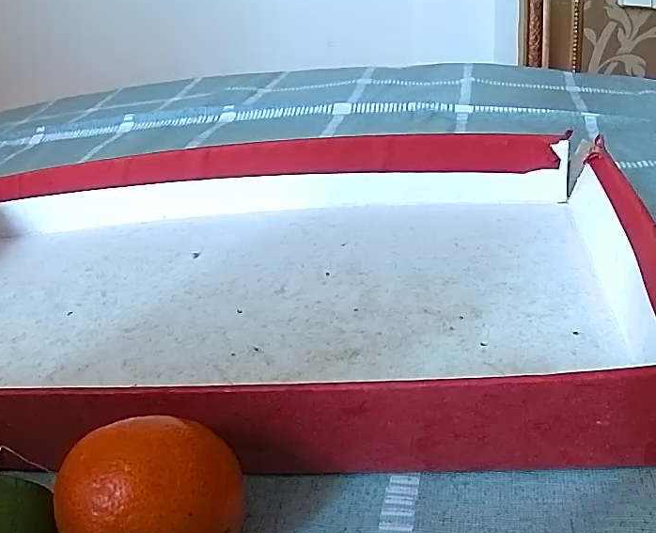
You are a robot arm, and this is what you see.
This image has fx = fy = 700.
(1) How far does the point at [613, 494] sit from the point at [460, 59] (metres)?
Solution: about 0.835 m
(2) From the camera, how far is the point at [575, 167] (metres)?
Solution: about 0.320 m
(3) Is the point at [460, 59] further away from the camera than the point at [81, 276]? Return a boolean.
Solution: true
